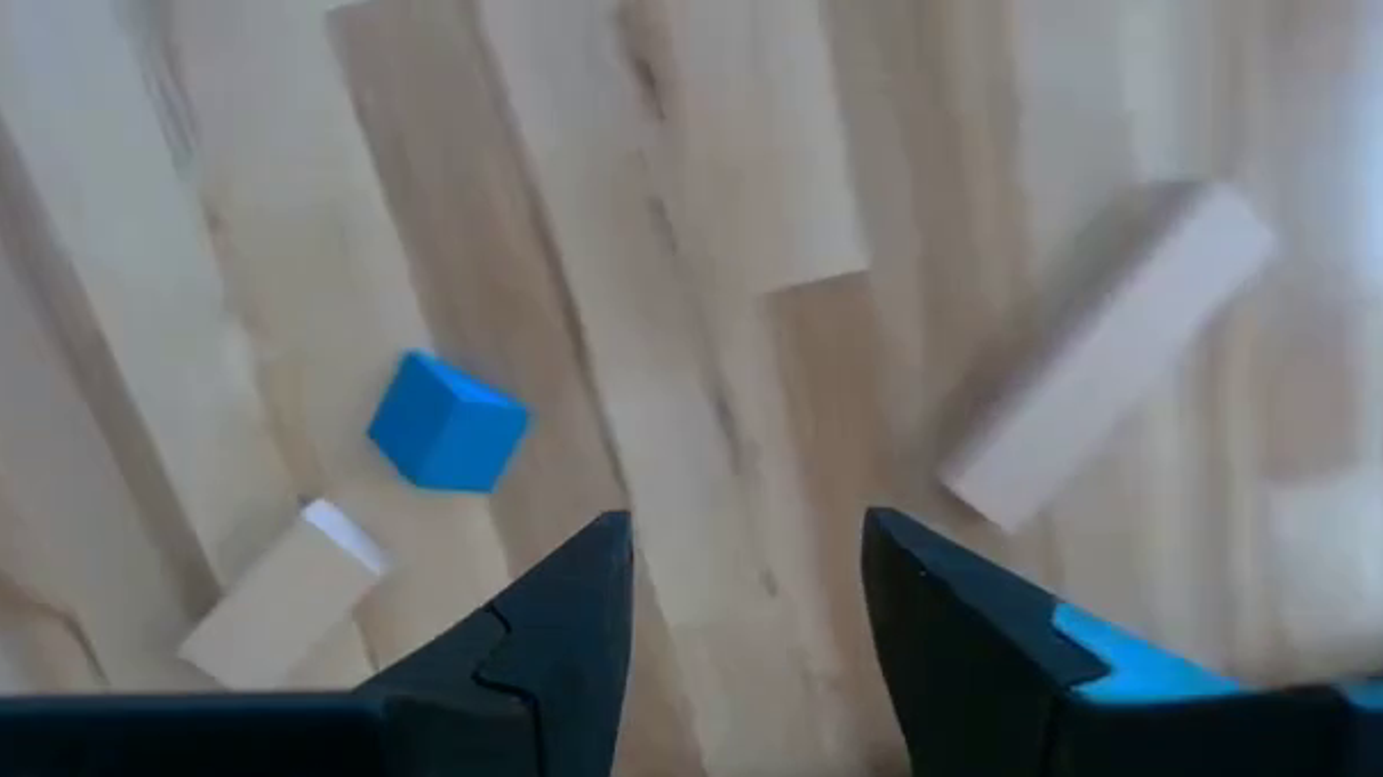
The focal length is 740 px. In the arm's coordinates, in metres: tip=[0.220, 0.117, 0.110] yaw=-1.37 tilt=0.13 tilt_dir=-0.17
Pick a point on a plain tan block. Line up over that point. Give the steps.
Plain tan block: at (298, 593)
Going straight down, the gripper lands at: (696, 374)
Offset right in the picture ≈ -0.128 m
Offset up in the picture ≈ -0.068 m
Picture right, in the arm's axes = (cos(yaw), sin(yaw)) = (cos(-1.37), sin(-1.37)) = (0.199, -0.980)
Picture up, in the arm's axes = (-sin(yaw), cos(yaw)) = (0.980, 0.199)
Move = offset right × picture right + offset up × picture up = -0.128 × (0.199, -0.980) + (-0.068) × (0.980, 0.199) = (-0.092, 0.112) m
Goal = tip + move = (0.220, 0.117) + (-0.092, 0.112) = (0.128, 0.229) m
Length of the move = √((-0.092)² + 0.112²) = 0.145 m
Already lined up (within 0.02 m)? 0.145 ≥ 0.02, so no
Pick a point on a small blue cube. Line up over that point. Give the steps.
Small blue cube: at (451, 423)
Going straight down, the gripper lands at: (696, 374)
Offset right in the picture ≈ -0.071 m
Offset up in the picture ≈ -0.008 m
Picture right, in the arm's axes = (cos(yaw), sin(yaw)) = (cos(-1.37), sin(-1.37)) = (0.199, -0.980)
Picture up, in the arm's axes = (-sin(yaw), cos(yaw)) = (0.980, 0.199)
Move = offset right × picture right + offset up × picture up = -0.071 × (0.199, -0.980) + (-0.008) × (0.980, 0.199) = (-0.022, 0.068) m
Goal = tip + move = (0.220, 0.117) + (-0.022, 0.068) = (0.198, 0.185) m
Length of the move = √((-0.022)² + 0.068²) = 0.071 m
Already lined up (within 0.02 m)? 0.071 ≥ 0.02, so no
